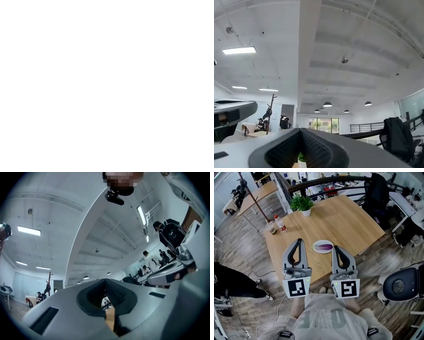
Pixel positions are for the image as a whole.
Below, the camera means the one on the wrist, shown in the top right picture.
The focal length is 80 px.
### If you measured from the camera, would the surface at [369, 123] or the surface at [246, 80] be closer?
the surface at [246, 80]

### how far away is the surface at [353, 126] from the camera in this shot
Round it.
21 feet

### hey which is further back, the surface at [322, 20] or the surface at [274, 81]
the surface at [274, 81]

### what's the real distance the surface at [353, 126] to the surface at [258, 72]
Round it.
26 feet

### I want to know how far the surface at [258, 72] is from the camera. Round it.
12 feet

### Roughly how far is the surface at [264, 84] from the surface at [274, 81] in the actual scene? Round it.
3 feet

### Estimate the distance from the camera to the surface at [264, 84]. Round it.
16 feet

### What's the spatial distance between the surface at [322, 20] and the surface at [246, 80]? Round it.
18 feet

